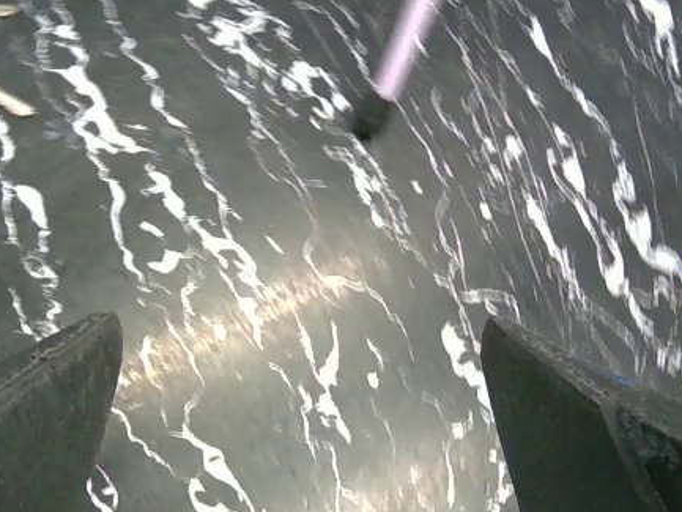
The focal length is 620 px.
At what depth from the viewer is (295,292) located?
0.351 m

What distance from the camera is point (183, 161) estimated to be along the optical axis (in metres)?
0.354

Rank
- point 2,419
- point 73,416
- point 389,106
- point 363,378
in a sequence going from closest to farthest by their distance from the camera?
point 2,419 → point 73,416 → point 363,378 → point 389,106

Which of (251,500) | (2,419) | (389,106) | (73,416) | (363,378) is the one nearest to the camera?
(2,419)

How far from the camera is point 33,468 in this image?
9.9cm

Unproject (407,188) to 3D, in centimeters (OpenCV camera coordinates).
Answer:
(4.1, -4.3, 39.3)

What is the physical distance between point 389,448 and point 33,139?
10.26 inches

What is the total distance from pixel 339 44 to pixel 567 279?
8.46 inches

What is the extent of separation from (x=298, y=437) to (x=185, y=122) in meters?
0.192

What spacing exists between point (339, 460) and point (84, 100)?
0.248m

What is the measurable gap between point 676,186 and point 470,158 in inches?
6.56

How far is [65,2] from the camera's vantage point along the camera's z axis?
36.1 centimetres

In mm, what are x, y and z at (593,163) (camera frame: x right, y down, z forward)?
(177, -65, 443)

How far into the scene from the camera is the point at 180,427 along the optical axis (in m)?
0.312

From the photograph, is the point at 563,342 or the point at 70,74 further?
the point at 563,342

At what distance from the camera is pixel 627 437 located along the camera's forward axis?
86 mm

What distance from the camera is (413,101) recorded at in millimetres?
413

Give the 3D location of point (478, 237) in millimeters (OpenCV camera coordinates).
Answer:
(87, -12, 397)

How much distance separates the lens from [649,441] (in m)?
0.081

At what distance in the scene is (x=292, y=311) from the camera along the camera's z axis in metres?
0.347

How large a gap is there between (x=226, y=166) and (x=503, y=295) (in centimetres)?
18.8
